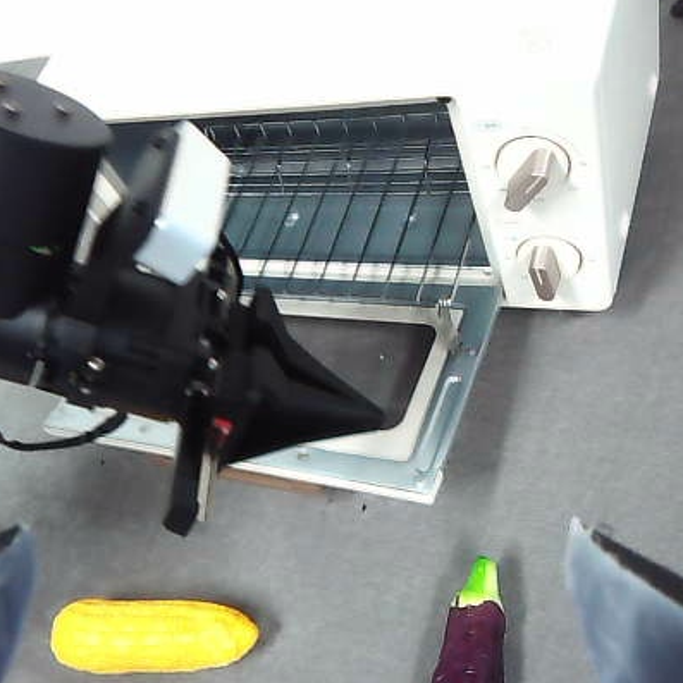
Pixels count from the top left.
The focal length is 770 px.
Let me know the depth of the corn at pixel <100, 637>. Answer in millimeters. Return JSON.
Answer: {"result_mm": 460}
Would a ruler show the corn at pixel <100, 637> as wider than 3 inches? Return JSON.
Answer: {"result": false}
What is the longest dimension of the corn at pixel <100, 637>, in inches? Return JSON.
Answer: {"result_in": 5.1}
